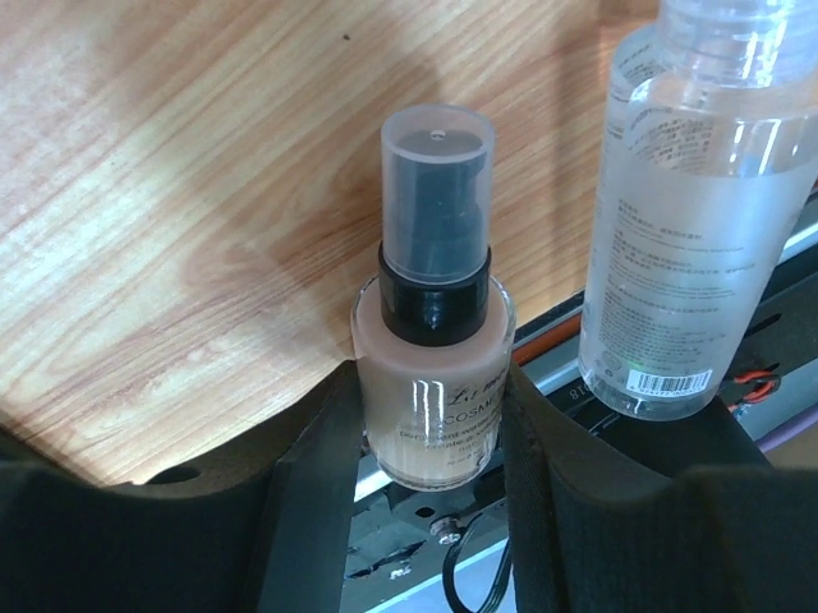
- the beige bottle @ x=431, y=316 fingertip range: 4.6 cm
